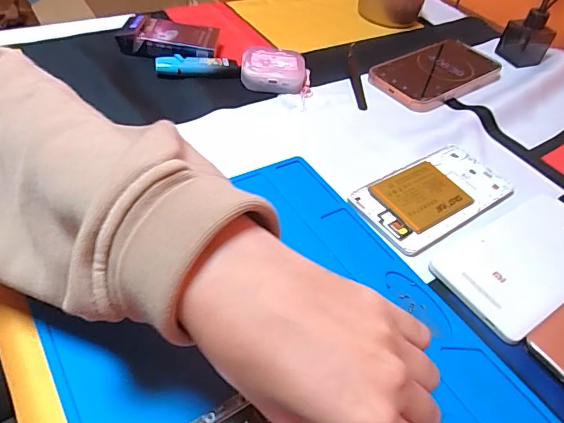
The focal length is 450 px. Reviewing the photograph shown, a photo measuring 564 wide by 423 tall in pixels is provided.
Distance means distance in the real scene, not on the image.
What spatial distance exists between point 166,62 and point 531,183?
36.9 cm

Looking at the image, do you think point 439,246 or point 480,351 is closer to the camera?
point 480,351

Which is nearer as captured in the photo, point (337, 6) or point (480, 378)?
point (480, 378)

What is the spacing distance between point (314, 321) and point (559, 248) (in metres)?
0.26

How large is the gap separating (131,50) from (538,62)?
0.50 meters

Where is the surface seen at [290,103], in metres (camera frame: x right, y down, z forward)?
(0.009, -0.108, 0.453)

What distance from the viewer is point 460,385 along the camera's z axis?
0.870 feet

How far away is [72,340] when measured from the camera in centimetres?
25.6

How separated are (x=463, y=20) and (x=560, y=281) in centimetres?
49.0

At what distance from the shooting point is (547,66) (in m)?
0.56

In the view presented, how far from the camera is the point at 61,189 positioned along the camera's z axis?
0.20 m

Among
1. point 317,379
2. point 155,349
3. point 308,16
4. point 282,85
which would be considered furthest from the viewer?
point 308,16

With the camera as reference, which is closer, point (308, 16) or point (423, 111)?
point (423, 111)

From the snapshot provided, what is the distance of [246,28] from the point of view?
1.871 ft

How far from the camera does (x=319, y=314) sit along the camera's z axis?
0.584ft

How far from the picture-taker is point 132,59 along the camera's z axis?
48.8 centimetres

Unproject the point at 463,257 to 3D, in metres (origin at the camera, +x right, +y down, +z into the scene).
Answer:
(0.131, 0.033, 0.327)

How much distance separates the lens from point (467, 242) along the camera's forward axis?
339 millimetres

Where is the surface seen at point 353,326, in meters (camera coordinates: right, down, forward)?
(0.029, 0.046, 0.181)

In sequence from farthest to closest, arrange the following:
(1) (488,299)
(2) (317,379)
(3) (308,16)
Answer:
(3) (308,16), (1) (488,299), (2) (317,379)

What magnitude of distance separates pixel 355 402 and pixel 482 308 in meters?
0.17

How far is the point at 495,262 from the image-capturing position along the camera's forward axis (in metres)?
0.33

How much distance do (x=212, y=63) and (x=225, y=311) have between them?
0.36m
